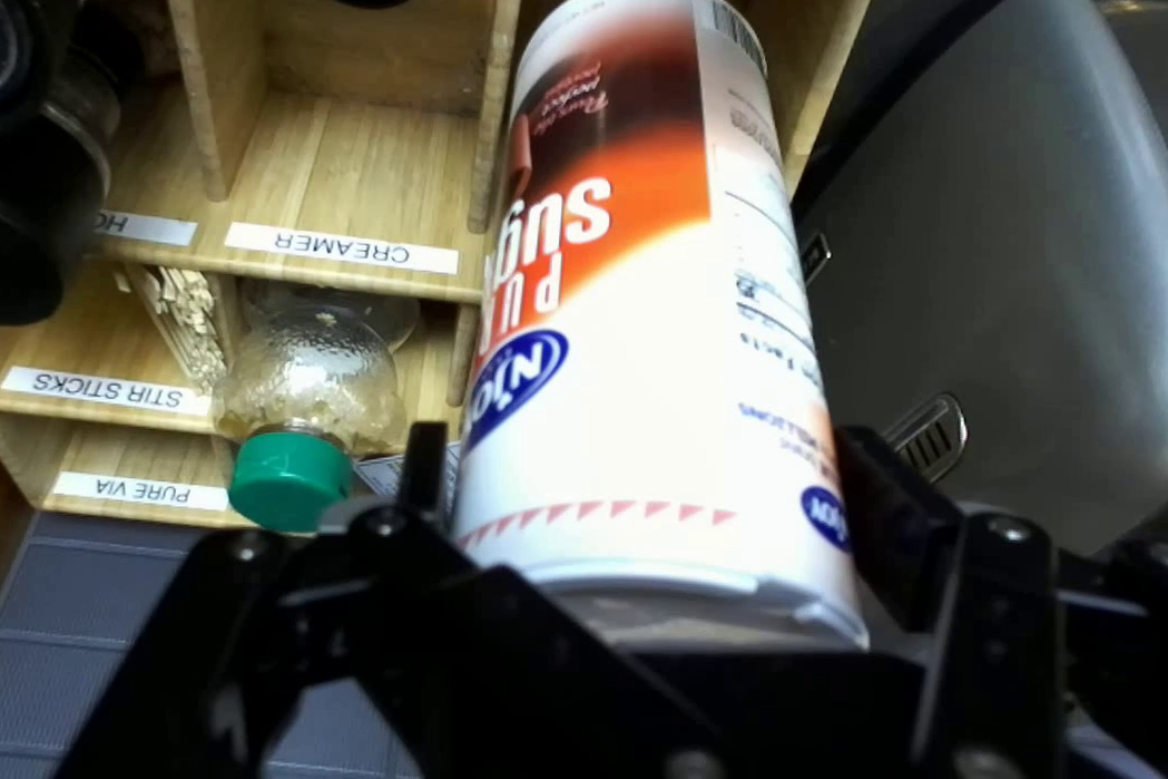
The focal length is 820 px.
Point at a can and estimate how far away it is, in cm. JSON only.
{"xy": [648, 476], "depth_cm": 13.0}
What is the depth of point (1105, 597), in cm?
11.3
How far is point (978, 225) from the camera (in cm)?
26.7
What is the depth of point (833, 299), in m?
0.331
